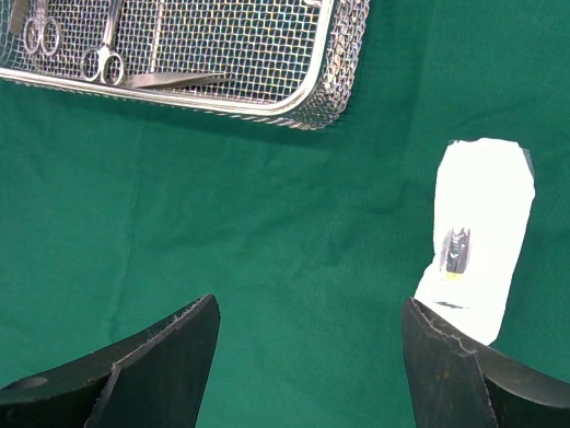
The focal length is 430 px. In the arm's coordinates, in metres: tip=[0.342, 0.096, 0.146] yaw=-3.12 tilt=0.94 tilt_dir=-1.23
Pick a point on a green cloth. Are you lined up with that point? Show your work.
Green cloth: at (120, 210)
Where the gripper would land, going straight down: (399, 285)
Gap right in the image ≈ -0.237 m
Gap up in the image ≈ 0.055 m
Image right, in the arm's axes = (cos(yaw), sin(yaw)) = (cos(-3.12), sin(-3.12)) = (-1.000, -0.022)
Image up, in the arm's axes = (-sin(yaw), cos(yaw)) = (0.022, -1.000)
Move = gap right × image right + gap up × image up = -0.237 × (-1.000, -0.022) + 0.055 × (0.022, -1.000) = (0.238, -0.050) m
Target = tip + move = (0.342, 0.096) + (0.238, -0.050) = (0.580, 0.046) m
Distance to move = √(0.238² + (-0.050)²) = 0.243 m
Lined up (within 0.02 m)? 0.243 ≥ 0.02, so no
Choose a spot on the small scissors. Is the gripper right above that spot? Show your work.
Small scissors: at (101, 56)
Where the gripper would land, going straight down: (399, 285)
Gap right in the image ≈ -0.247 m
Gap up in the image ≈ 0.182 m
Image right, in the arm's axes = (cos(yaw), sin(yaw)) = (cos(-3.12), sin(-3.12)) = (-1.000, -0.022)
Image up, in the arm's axes = (-sin(yaw), cos(yaw)) = (0.022, -1.000)
Move = gap right × image right + gap up × image up = -0.247 × (-1.000, -0.022) + 0.182 × (0.022, -1.000) = (0.251, -0.177) m
Target = tip + move = (0.342, 0.096) + (0.251, -0.177) = (0.593, -0.081) m
Distance to move = √(0.251² + (-0.177)²) = 0.307 m
Lined up (within 0.02 m)? 0.307 ≥ 0.02, so no
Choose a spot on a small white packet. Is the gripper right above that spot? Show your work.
Small white packet: at (485, 183)
Where the gripper would land, going straight down: (399, 285)
Gap right in the image ≈ 0.051 m
Gap up in the image ≈ 0.058 m
Image right, in the arm's axes = (cos(yaw), sin(yaw)) = (cos(-3.12), sin(-3.12)) = (-1.000, -0.022)
Image up, in the arm's axes = (-sin(yaw), cos(yaw)) = (0.022, -1.000)
Move = gap right × image right + gap up × image up = 0.051 × (-1.000, -0.022) + 0.058 × (0.022, -1.000) = (-0.050, -0.059) m
Target = tip + move = (0.342, 0.096) + (-0.050, -0.059) = (0.292, 0.037) m
Distance to move = √((-0.050)² + (-0.059)²) = 0.077 m
Lined up (within 0.02 m)? 0.077 ≥ 0.02, so no
